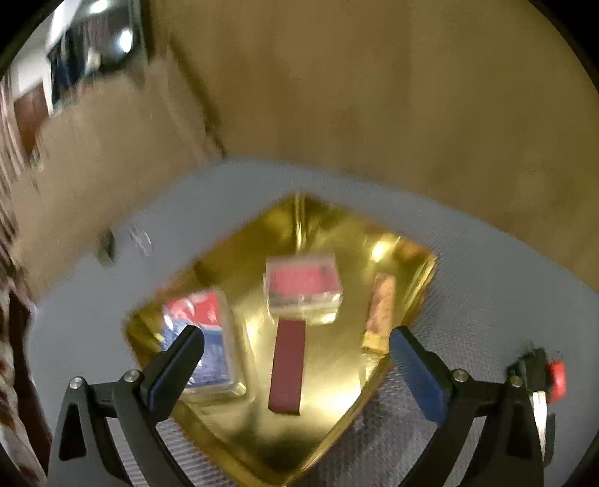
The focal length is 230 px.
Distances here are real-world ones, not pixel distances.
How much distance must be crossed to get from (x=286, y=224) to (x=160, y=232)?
8.04 inches

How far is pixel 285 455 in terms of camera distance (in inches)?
4.88

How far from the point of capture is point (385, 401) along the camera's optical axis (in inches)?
5.87

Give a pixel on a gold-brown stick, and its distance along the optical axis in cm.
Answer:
(380, 315), 19.1 cm

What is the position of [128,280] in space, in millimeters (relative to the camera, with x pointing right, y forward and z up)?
(-224, 245, -31)

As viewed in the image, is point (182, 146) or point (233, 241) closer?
point (233, 241)

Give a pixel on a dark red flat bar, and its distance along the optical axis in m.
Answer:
(287,367), 0.154 m

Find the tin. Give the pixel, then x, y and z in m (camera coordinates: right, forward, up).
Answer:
(337, 431), at (0.023, 0.102, -0.099)

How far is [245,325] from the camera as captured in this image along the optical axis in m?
0.203

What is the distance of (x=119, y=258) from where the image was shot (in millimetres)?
275

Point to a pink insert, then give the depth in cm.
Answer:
(303, 283), 21.3 cm

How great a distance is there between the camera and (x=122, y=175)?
368 millimetres

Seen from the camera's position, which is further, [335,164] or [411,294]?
[335,164]

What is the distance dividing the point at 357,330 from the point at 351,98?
31.9cm

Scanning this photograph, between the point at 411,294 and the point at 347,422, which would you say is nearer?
the point at 347,422

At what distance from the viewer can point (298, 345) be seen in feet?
0.543

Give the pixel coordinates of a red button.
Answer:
(558, 381)

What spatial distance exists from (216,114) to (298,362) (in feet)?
1.656

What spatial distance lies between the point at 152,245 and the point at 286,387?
27.5cm

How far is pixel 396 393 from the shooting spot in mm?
152

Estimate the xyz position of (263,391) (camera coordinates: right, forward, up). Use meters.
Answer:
(-0.027, 0.162, -0.108)

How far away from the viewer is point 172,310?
176 mm
